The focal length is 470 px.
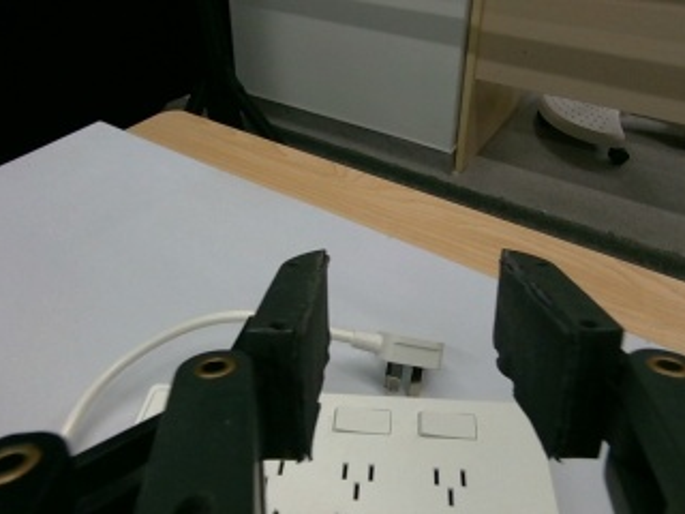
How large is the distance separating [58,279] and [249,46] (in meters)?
1.530

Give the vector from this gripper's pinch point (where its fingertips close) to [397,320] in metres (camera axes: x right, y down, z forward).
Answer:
(0.022, 0.037, 0.210)

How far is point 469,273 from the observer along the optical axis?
1.147 ft

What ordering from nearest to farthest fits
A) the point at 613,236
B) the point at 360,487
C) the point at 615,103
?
the point at 360,487 < the point at 615,103 < the point at 613,236

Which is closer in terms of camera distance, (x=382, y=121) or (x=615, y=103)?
(x=615, y=103)

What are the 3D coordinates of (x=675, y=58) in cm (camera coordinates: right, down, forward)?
(78.5, -46.8, 103.7)

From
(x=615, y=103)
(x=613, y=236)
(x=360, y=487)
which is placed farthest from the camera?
(x=613, y=236)

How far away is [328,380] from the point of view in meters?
0.290

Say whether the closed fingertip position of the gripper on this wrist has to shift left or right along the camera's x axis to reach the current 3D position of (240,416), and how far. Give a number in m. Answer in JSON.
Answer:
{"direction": "left", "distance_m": 0.029}

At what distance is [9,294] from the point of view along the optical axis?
0.364 meters

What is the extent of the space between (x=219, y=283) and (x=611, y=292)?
30.5cm

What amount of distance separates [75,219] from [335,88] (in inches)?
51.11

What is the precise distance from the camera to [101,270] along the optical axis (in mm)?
378

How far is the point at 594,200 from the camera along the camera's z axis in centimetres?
139.6

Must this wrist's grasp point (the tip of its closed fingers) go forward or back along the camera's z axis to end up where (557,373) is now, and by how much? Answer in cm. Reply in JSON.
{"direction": "back", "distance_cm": 3.9}

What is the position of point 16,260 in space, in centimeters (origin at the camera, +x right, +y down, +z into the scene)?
(-26.3, 0.3, 39.3)

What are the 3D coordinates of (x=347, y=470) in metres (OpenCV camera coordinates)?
(0.003, 0.103, 0.224)

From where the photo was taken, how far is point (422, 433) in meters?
0.233

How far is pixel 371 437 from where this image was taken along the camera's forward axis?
0.770ft

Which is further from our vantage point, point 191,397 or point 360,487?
point 360,487

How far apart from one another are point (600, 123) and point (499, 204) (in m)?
0.522

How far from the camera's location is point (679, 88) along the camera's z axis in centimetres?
106.5

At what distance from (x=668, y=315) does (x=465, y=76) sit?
45.20 inches

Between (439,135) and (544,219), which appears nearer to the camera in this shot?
(544,219)

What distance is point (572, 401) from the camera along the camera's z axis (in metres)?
0.071

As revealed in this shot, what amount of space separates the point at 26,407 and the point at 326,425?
0.615 ft

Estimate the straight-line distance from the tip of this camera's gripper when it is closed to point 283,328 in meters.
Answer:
0.047
